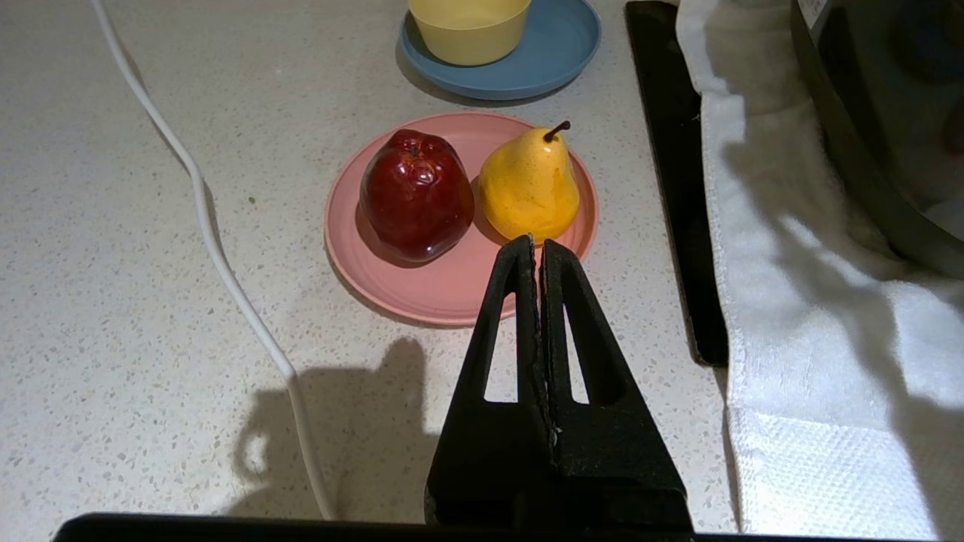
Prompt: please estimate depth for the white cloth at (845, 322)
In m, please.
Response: The white cloth at (845, 322) sits about 0.330 metres away.

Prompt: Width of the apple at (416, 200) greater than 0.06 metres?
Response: Yep.

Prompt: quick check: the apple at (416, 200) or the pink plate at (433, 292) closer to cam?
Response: The apple is closer.

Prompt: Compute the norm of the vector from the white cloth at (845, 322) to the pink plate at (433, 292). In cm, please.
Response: Roughly 28.2 centimetres.

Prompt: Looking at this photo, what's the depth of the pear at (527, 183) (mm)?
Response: 320 millimetres from the camera.

